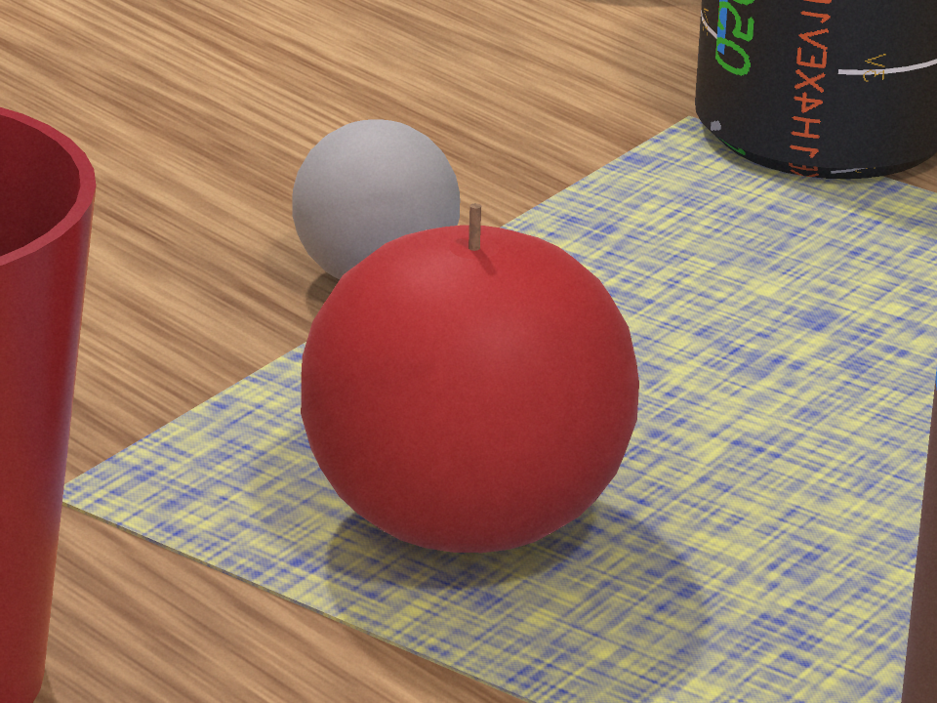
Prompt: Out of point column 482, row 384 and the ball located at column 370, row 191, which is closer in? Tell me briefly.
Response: Should be point column 482, row 384.

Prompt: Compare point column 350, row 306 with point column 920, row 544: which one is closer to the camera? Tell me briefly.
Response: I'd say point column 920, row 544.

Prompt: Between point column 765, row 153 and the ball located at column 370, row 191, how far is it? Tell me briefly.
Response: ~5.5 inches

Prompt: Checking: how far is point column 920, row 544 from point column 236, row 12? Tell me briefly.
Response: It comes to 18.4 inches.

